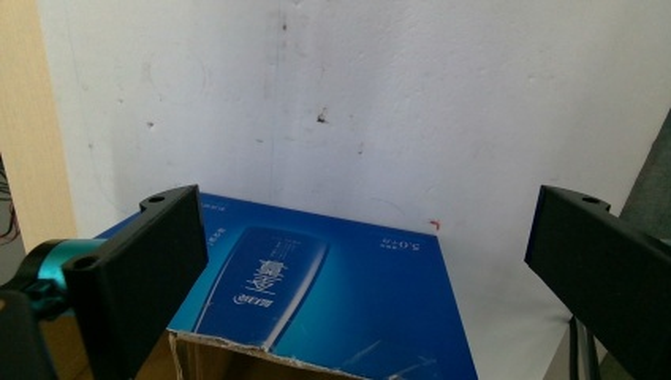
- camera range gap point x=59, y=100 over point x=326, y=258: 5.9 centimetres
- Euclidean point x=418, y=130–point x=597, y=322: 21.7 centimetres
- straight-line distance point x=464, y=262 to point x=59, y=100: 39.6 centimetres
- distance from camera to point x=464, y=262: 31.6 centimetres
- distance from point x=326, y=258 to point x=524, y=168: 17.8 centimetres
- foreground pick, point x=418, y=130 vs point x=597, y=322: point x=597, y=322
